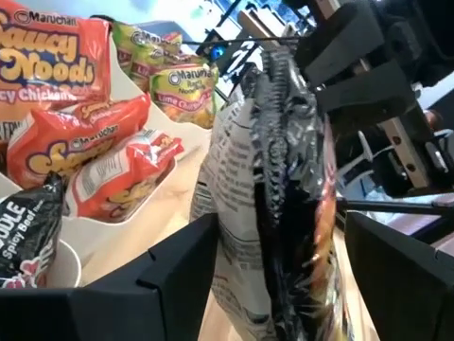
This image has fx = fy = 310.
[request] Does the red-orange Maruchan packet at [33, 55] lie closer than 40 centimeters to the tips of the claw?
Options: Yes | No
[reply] Yes
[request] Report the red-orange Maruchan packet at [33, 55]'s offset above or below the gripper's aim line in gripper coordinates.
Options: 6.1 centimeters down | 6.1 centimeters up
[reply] 6.1 centimeters up
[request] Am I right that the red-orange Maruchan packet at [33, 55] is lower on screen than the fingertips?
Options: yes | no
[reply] no
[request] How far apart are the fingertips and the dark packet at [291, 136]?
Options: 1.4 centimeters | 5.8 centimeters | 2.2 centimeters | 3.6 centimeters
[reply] 3.6 centimeters
